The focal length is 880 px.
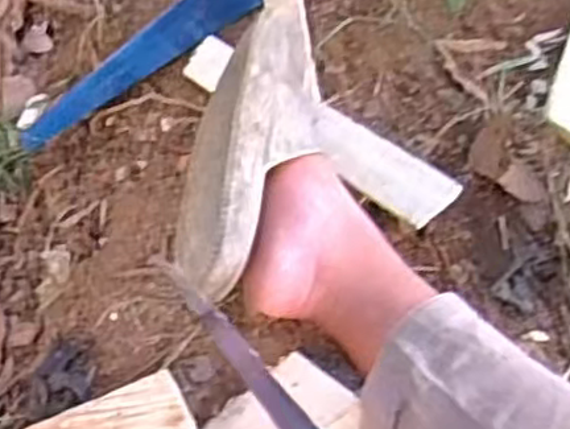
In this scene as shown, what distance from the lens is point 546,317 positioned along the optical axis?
2.727ft

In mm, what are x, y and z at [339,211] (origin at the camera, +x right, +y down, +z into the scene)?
(45, -2, 744)

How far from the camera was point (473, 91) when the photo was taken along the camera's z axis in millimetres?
927

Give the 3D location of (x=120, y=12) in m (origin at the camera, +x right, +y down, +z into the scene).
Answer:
(-0.194, -0.238, 1.038)

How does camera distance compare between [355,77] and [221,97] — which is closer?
[221,97]

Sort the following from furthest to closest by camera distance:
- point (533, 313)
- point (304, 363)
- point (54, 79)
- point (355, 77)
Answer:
point (54, 79), point (355, 77), point (533, 313), point (304, 363)

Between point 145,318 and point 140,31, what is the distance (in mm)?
384

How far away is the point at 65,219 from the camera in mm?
940

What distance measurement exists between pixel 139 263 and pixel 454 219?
0.31 meters

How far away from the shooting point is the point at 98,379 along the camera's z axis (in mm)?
731

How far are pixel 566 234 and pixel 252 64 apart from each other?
1.139ft

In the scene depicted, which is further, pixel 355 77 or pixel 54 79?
pixel 54 79

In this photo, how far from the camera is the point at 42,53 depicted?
1114 mm

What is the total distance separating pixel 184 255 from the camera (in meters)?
0.73

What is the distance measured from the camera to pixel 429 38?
96.4 cm

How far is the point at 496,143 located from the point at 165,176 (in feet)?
1.07

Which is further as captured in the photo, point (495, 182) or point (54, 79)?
point (54, 79)

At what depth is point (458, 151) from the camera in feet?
2.95

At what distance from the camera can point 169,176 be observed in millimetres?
857

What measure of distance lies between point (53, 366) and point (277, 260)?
0.752ft

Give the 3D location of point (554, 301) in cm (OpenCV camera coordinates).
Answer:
(25.2, 8.2, 84.2)

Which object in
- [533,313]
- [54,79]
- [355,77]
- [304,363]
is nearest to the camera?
[304,363]

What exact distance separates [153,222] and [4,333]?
19.6 cm
